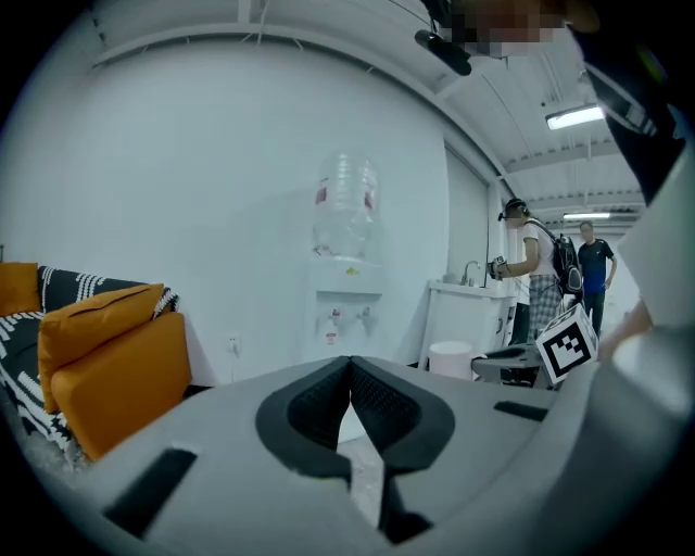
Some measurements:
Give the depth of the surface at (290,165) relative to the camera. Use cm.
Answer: Approx. 77.6 cm.
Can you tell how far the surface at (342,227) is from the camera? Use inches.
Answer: Approx. 23.1 in.
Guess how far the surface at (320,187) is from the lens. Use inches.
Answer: Approx. 23.7 in.
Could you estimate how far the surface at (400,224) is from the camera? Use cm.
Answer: Approx. 109.0 cm.
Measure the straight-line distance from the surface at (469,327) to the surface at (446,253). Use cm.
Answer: Approx. 68.2 cm.
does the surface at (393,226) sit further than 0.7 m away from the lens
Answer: Yes.
